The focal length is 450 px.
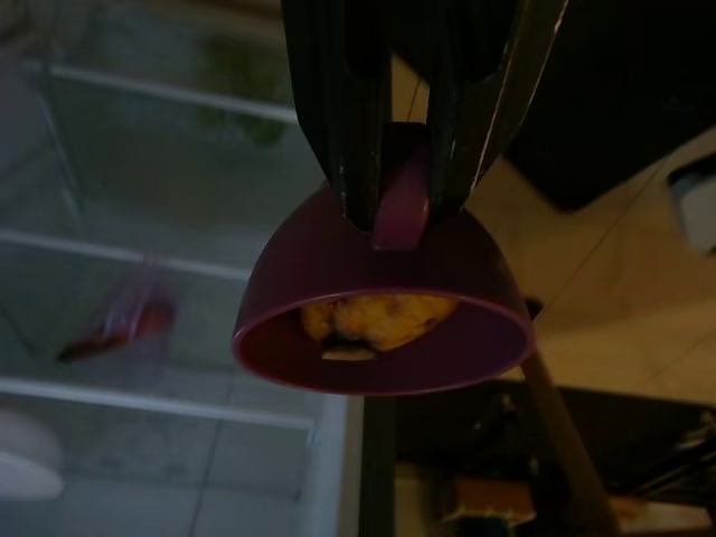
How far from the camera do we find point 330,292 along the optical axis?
0.316ft

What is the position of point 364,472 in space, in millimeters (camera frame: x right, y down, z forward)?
(5, 150, 337)

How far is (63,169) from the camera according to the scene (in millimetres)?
595

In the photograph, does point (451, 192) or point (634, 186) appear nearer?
point (451, 192)

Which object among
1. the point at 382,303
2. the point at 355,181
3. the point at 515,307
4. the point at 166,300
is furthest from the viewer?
the point at 166,300

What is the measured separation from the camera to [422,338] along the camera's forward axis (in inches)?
7.61

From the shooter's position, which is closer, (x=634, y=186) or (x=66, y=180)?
(x=66, y=180)

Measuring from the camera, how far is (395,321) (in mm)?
168

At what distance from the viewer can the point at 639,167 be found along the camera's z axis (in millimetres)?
936

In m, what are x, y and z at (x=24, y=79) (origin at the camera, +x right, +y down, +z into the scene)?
(-0.428, -0.252, 0.564)

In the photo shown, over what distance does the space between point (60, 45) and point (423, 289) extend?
73.4 centimetres

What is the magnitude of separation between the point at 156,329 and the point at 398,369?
1.357ft

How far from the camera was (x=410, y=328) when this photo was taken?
0.558ft

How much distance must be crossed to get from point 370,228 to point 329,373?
118 millimetres

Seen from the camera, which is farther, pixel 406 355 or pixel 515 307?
pixel 406 355

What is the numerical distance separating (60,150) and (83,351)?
29.3 centimetres

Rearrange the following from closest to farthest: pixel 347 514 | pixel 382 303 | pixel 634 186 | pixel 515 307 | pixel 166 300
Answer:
pixel 515 307
pixel 382 303
pixel 347 514
pixel 166 300
pixel 634 186

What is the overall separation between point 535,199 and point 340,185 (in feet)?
3.496

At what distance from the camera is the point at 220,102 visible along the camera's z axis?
0.649 m

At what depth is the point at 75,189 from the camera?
0.587 m

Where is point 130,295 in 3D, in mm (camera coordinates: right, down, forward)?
(-276, 24, 534)

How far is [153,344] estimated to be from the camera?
0.514 metres

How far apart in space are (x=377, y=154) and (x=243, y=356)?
0.113 m
